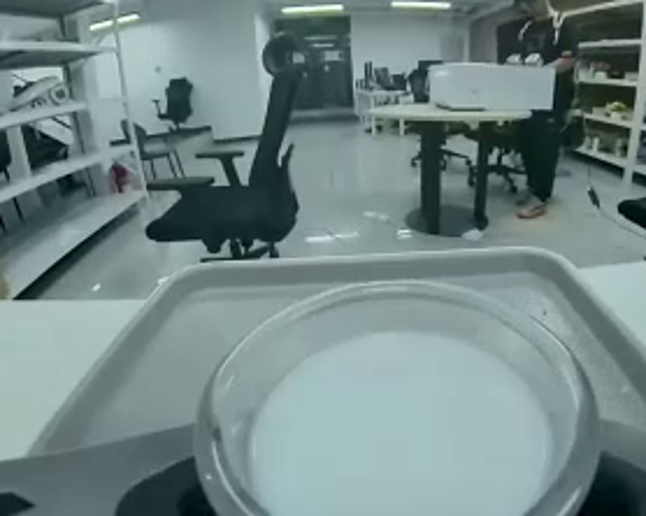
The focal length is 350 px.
- I wonder if pixel column 486, row 219 is further away from the camera than pixel column 105, row 133.
A: No B: Yes
- A
- I wonder if pixel column 212, row 43 is further away from the camera than pixel column 591, row 221.
A: No B: Yes
- B
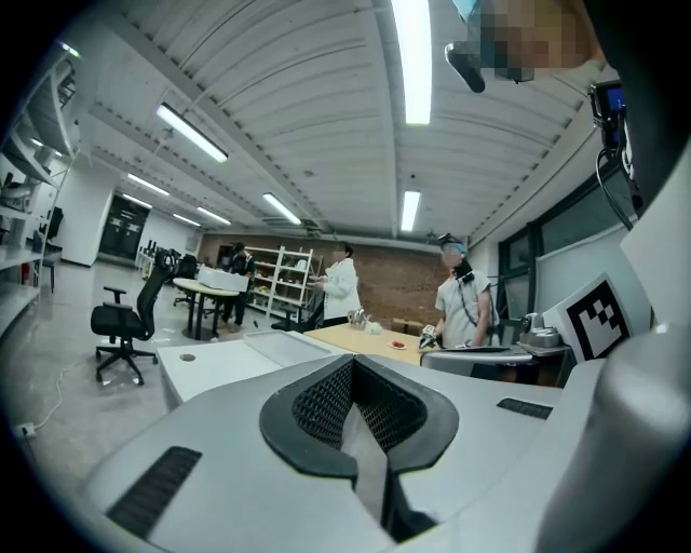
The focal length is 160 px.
- I wonder if pixel column 463, row 200 is further away from the camera than pixel column 383, row 300.
A: Yes B: No
- B
- I wonder if pixel column 354, row 172 is further away from the camera than pixel column 393, row 339.
A: No B: Yes
- B
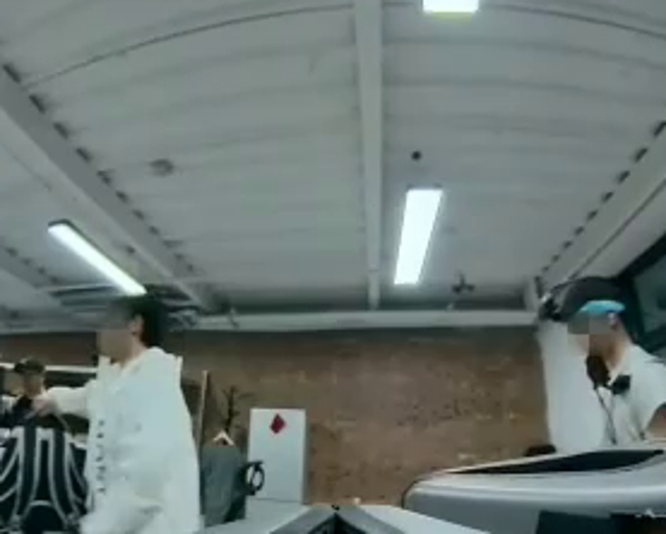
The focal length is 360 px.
- I wonder if pixel column 248, row 426 is further away from the camera than pixel column 546, row 147.
A: Yes B: No
- A
- I wonder if pixel column 340, row 169 is further away from the camera than pixel column 491, row 323.
A: No B: Yes
- A
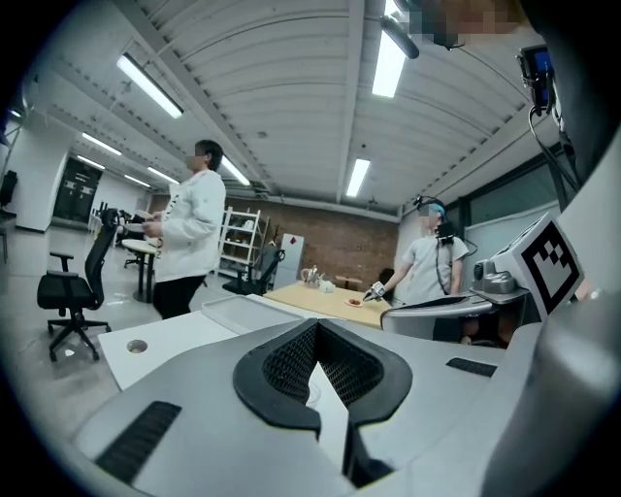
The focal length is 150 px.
- I wonder if pixel column 315, row 151 is further away from the camera than pixel column 271, row 215.
A: Yes B: No
- B
